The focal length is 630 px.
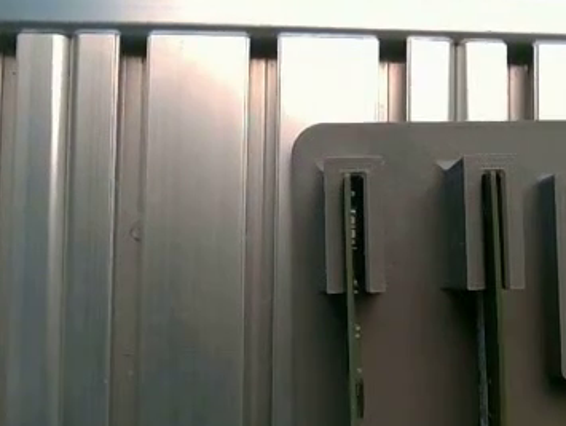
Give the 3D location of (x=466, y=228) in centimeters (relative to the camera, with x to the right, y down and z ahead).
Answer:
(4.8, 0.4, 16.0)

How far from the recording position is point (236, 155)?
0.642ft

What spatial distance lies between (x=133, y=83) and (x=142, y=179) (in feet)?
0.101

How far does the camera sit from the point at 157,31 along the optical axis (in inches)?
7.94

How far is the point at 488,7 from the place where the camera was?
0.196 meters

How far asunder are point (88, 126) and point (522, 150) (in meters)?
0.132

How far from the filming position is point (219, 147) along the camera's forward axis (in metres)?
0.196

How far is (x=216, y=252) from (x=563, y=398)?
0.365 ft

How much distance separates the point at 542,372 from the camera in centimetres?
17.4

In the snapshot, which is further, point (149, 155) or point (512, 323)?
point (149, 155)

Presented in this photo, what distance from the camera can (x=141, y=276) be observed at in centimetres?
19.4

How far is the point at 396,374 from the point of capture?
0.177 meters

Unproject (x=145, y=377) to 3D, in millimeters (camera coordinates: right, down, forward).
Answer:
(-41, 49, 190)

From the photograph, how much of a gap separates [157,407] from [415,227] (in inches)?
3.70

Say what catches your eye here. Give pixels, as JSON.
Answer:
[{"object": "ram", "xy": [356, 372]}]

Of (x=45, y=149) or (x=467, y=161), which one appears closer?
(x=467, y=161)

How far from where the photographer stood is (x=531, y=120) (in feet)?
0.635
